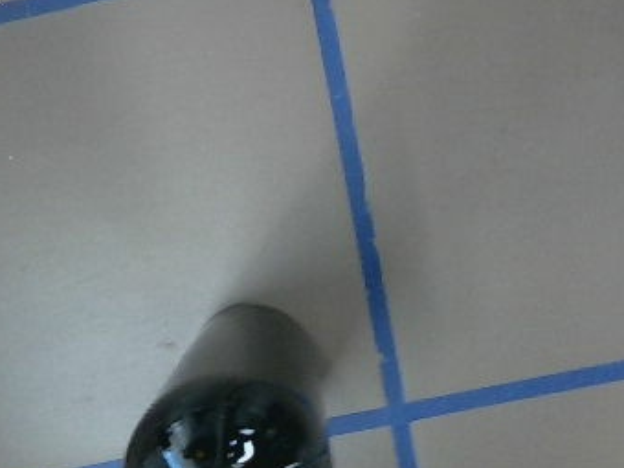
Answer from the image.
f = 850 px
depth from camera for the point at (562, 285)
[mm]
431mm.
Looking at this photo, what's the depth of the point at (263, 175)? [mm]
424mm.
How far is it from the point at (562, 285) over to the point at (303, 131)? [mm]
151mm.
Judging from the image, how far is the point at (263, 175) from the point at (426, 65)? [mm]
97mm.
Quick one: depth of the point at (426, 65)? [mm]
418mm.
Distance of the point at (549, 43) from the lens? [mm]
418mm.
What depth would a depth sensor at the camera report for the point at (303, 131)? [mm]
422mm.
